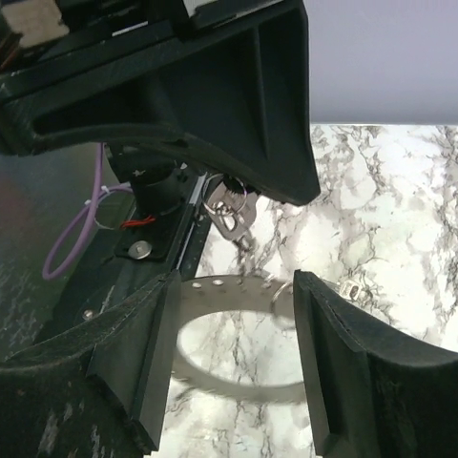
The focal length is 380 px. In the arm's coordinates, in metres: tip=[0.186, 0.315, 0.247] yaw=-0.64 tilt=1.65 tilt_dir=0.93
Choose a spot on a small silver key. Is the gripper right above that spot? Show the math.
Small silver key: at (233, 212)
Where the gripper would land: (260, 448)
Gap right in the image ~ 0.000 m
Gap up in the image ~ 0.022 m
Image right, in the arm's axes = (cos(yaw), sin(yaw)) = (cos(-0.64), sin(-0.64)) = (0.802, -0.597)
Image up, in the arm's axes = (-sin(yaw), cos(yaw)) = (0.597, 0.802)
Move = gap right * image right + gap up * image up = 0.000 * (0.802, -0.597) + 0.022 * (0.597, 0.802) = (0.013, 0.018) m
Goal = tip + move = (0.186, 0.315) + (0.013, 0.018) = (0.199, 0.333) m
Distance to move = sqrt(0.013**2 + 0.018**2) = 0.022 m
Lined up (within 0.02 m)? 0.022 >= 0.02, so no
